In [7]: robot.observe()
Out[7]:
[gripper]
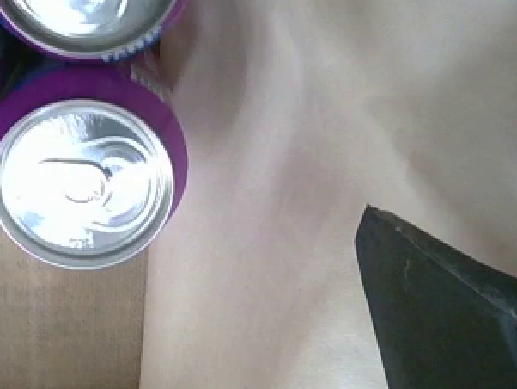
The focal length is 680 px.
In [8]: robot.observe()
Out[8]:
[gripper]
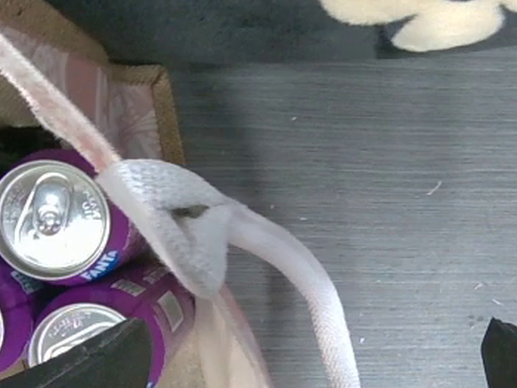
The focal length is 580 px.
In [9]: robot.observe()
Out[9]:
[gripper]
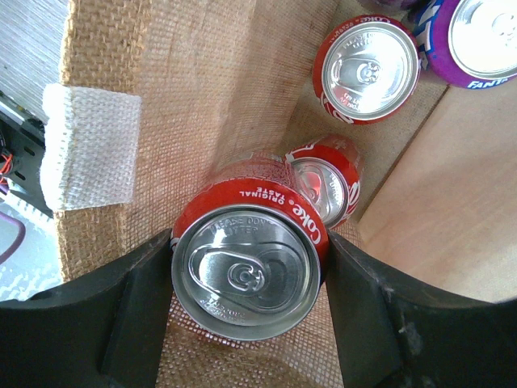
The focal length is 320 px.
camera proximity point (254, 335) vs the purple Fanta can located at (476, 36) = point (254, 335)
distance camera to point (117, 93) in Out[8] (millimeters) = 349
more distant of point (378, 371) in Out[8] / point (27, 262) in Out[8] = point (378, 371) in Out[8]
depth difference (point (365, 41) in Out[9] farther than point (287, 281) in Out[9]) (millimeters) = 72
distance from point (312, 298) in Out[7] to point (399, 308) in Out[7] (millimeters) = 68
